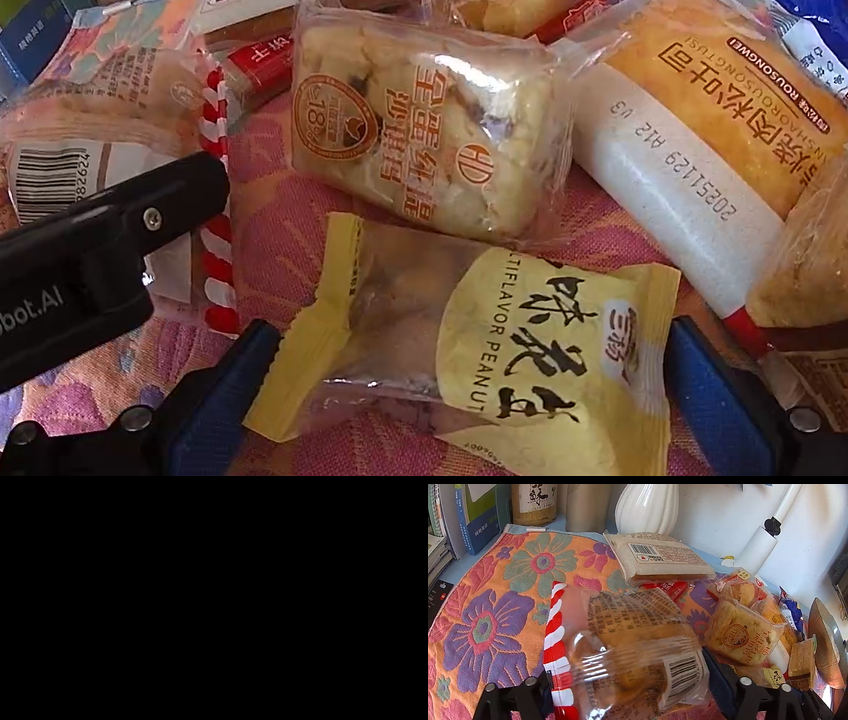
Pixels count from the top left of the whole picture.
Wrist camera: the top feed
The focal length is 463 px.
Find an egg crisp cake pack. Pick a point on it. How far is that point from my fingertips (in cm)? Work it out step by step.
Where the fingertips would meet: pixel (471, 325), depth: about 12.9 cm
Egg crisp cake pack: pixel (428, 134), depth: about 10.8 cm
Ahead = object depth - fingertip depth = 10.8 - 12.9 = -2.1 cm
Right of the fingertips: about -1.0 cm
Down from the fingertips: about -5.2 cm
Straight-line distance = sqrt(ahead^2 + right^2 + down^2) = sqrt((-2.1)^2 + (-1.0)^2 + (-5.2)^2) = 5.7 cm
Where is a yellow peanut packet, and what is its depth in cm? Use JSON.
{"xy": [525, 374], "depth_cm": 8.3}
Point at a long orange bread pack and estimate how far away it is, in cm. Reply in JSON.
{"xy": [697, 104], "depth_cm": 11.6}
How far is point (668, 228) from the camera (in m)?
0.111
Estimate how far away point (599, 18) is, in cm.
14.1
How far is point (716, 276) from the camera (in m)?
0.102
